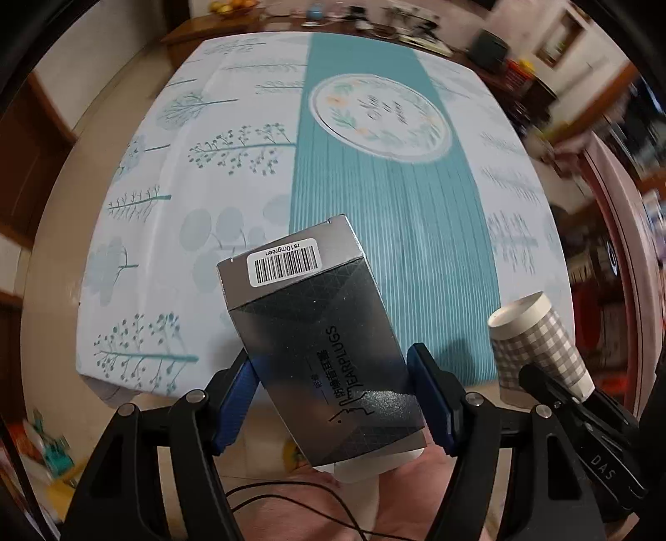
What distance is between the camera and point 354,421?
0.328 ft

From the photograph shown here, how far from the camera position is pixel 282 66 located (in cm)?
29.9

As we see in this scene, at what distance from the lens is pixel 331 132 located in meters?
0.27

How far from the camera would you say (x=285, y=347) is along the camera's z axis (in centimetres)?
9.8

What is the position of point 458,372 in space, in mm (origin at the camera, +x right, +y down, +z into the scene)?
(122, 88, 215)

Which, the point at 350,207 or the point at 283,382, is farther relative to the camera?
the point at 350,207

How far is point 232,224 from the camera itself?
0.22m

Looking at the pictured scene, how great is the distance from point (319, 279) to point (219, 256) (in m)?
0.15

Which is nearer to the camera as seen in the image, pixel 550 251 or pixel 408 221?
pixel 408 221

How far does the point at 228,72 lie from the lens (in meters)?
0.28

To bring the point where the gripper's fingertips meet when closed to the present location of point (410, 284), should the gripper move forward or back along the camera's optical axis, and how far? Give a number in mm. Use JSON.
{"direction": "forward", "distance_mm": 100}

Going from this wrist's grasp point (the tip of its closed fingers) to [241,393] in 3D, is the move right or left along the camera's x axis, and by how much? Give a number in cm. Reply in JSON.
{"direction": "left", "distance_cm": 3.4}

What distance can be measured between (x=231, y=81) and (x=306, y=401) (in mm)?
422

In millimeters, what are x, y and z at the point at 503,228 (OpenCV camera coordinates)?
(218, -67, 269)

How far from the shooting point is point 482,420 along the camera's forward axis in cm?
6.0

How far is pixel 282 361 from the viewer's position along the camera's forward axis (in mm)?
98

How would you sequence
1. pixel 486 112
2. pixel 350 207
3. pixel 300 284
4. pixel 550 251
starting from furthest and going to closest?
pixel 486 112 → pixel 550 251 → pixel 350 207 → pixel 300 284

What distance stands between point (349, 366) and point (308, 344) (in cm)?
1.9

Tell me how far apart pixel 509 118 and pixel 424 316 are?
1787 mm

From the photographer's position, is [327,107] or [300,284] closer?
[300,284]

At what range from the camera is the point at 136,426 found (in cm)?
5.4

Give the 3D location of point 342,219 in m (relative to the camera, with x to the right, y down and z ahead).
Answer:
(0.004, -0.026, 0.105)

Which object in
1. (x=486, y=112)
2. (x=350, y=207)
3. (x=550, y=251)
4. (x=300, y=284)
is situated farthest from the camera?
(x=486, y=112)

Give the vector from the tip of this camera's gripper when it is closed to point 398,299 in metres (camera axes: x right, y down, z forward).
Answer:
(0.059, -0.019, 0.095)

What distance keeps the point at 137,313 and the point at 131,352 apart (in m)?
0.04

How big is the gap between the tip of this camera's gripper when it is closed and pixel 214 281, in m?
0.13

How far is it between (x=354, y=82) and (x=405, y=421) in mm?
420
